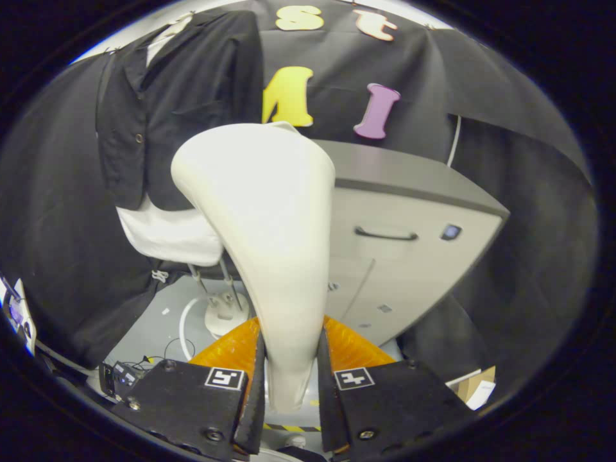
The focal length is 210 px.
Q: How far does the hanging jacket at (174, 110) lie from the point of view of this shot, in cm?
A: 22.4
Q: If I drew a straight line from the hanging jacket at (174, 110) to the surface at (380, 239), how long would it be, in cm?
A: 38.1
Q: So how far away from us is the surface at (369, 252) in this picture, in cm?
A: 28.7
Q: Is the distance from the camera to the surface at (228, 101) smaller than the distance from the camera to the surface at (415, 125)? Yes or no?
A: yes
